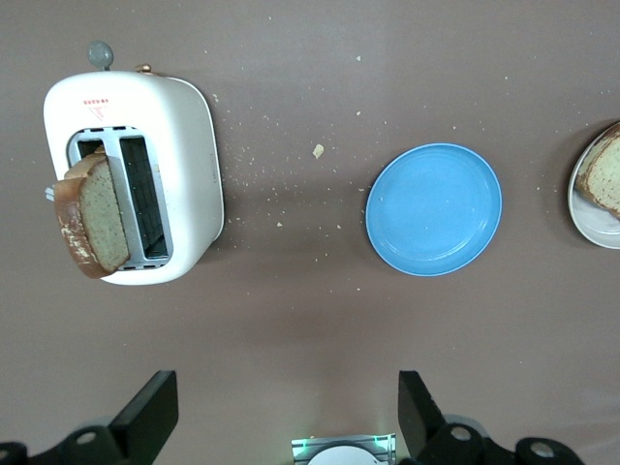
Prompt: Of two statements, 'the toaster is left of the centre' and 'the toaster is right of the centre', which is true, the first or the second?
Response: The first.

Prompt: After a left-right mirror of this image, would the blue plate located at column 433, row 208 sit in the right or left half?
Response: Left.

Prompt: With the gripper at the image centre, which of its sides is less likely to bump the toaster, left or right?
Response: Right.

